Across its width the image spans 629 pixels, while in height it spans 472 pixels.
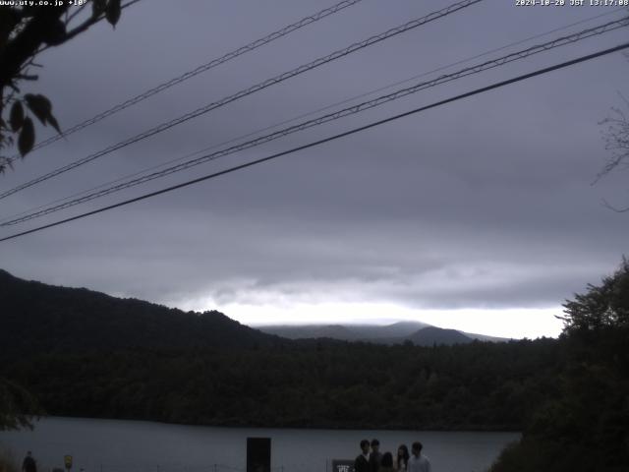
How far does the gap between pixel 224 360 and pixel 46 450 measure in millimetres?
31710

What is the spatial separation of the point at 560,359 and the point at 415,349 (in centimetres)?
4651

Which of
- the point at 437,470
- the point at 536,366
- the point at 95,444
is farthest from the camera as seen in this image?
the point at 95,444

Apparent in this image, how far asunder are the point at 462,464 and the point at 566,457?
64.1 ft

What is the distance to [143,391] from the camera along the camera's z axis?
7356 centimetres

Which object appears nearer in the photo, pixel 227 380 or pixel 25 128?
pixel 25 128

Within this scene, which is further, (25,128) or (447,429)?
(447,429)

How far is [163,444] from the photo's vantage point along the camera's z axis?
170 ft

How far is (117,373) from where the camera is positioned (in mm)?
68625

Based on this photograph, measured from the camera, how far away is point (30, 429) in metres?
21.7

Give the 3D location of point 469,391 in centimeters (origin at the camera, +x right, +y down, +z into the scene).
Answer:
(1046, 1053, 5525)

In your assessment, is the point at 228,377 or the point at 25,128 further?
the point at 228,377

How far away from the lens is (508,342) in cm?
5644

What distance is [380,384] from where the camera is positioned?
220ft

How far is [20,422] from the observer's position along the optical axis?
2052 cm

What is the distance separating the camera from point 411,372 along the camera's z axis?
66188 millimetres

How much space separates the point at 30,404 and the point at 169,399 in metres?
55.7

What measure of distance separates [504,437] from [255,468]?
33040mm

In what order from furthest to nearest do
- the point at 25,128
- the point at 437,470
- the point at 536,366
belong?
1. the point at 536,366
2. the point at 437,470
3. the point at 25,128

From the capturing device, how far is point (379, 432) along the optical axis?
194 ft

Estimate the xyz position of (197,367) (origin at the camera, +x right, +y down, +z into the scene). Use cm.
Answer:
(-1079, 1206, 7512)

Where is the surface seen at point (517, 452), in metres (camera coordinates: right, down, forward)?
(5.00, 5.34, 20.12)

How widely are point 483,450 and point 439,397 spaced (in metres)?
19.1
